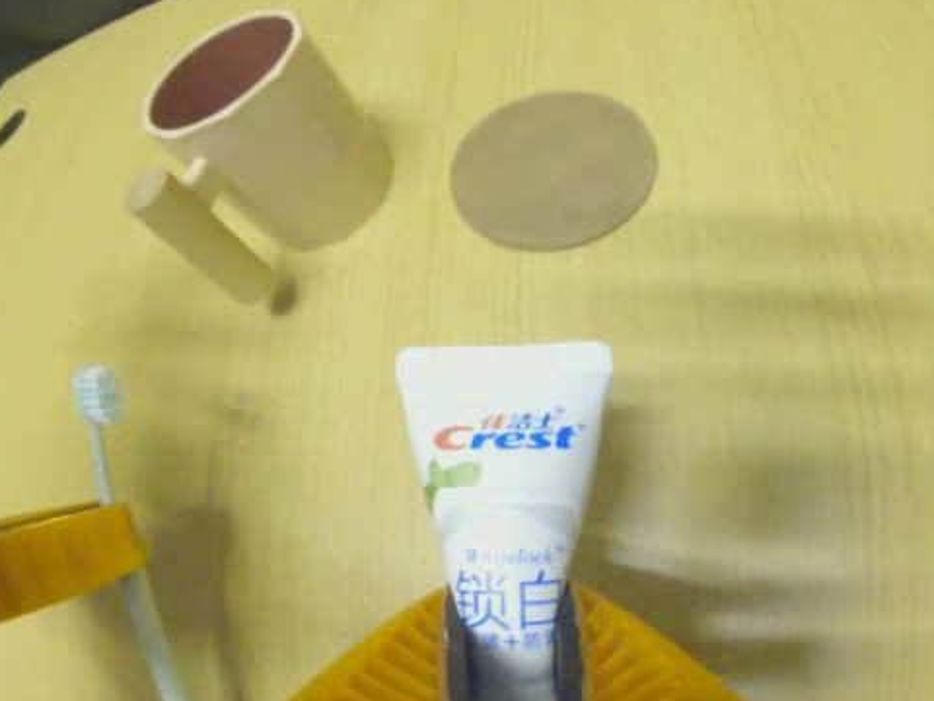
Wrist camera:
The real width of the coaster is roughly 0.09 m.
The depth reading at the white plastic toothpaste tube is 0.13 m.
